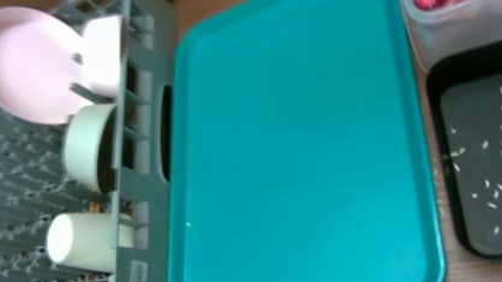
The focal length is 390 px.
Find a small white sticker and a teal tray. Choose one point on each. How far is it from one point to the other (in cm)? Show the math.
Small white sticker: pixel (138, 276), depth ≈ 44.1 cm
Teal tray: pixel (306, 228), depth ≈ 42.0 cm
Offset in the image plane ≈ 19.4 cm
Depth offset = 44.1 − 42.0 = 2.1 cm
Distance = √(offset in the image plane² + depth offset²) = √(19.4² + 2.1²) = 19.5 cm
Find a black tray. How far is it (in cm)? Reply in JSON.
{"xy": [470, 75], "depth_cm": 36.3}
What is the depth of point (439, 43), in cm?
34.2
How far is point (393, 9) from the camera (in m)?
0.424
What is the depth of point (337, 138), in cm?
42.7
